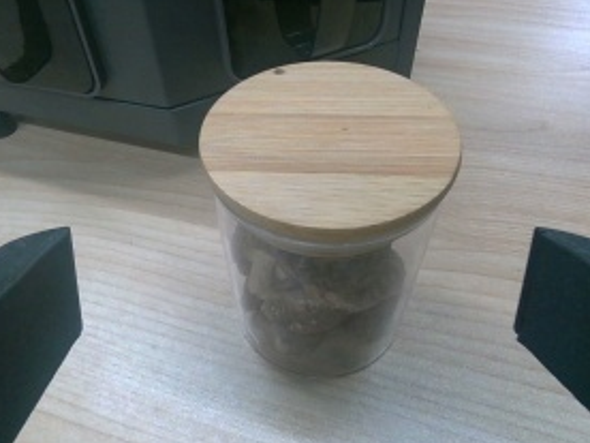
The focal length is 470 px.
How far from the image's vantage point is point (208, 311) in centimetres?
17.5

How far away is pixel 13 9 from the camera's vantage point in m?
0.171

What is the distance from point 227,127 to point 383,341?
85mm

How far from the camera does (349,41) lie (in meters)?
0.208

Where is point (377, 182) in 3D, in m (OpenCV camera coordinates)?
(0.018, -0.008, 0.102)

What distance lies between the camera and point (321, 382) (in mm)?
157

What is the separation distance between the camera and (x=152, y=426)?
14.8 cm

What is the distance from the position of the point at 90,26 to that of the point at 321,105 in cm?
10.8

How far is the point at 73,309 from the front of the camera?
0.280ft

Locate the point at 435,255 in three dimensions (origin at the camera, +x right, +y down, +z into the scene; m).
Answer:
(0.055, 0.014, 0.190)

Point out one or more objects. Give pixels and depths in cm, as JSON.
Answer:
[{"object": "wooden lid", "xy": [330, 223], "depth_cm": 9.5}]

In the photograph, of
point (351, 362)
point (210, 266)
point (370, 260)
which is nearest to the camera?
point (370, 260)

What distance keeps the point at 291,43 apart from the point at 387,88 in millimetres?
86

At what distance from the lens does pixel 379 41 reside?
0.219m

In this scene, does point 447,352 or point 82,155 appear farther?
point 82,155

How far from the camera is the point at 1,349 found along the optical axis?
0.209 feet

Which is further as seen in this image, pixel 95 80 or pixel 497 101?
pixel 497 101

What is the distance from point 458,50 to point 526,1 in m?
0.082
